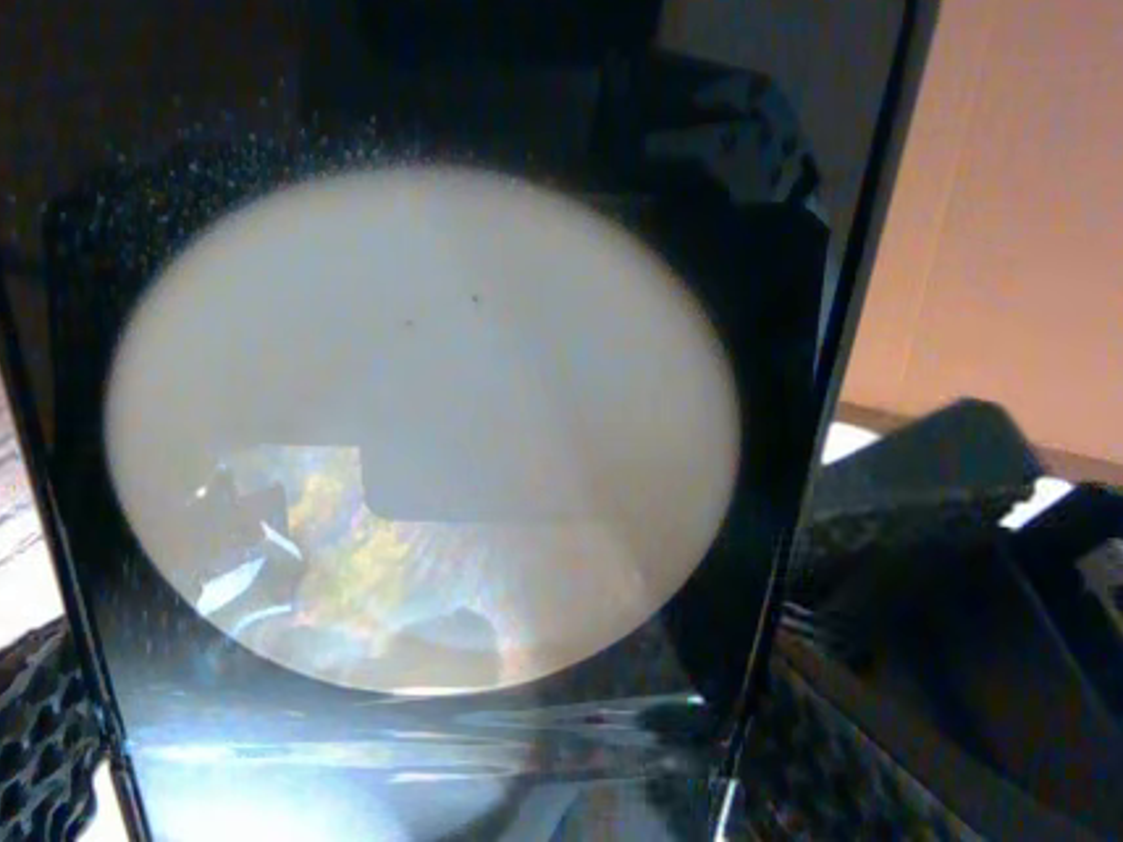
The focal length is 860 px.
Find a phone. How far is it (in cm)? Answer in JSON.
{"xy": [421, 169], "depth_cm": 7.0}
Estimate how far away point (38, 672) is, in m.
0.08
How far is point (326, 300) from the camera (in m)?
0.07
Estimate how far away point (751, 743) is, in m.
0.09
